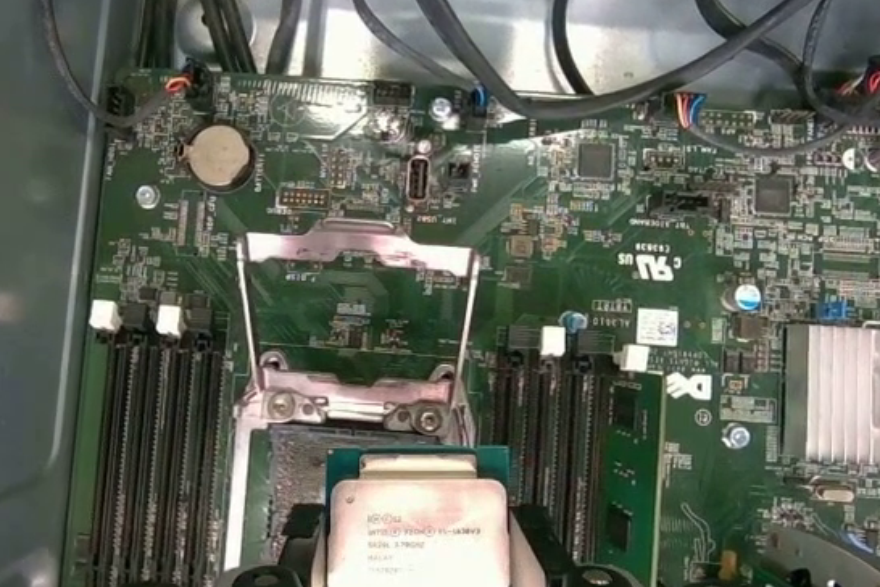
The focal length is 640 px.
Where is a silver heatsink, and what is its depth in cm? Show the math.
Location: (840, 370)
Edge pixels: (840, 462), (844, 328)
Apparent size = √((844 − 840)² + (462 − 328)²) = 134 px
Physical size ≈ 4.1 cm
Distance from the camera = focal length × physical size ÷ apparent size = 640 × 4.1 ÷ 134 = 19.6 cm
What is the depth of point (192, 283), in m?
0.209
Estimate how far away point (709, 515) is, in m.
0.199
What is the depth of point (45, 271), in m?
0.187
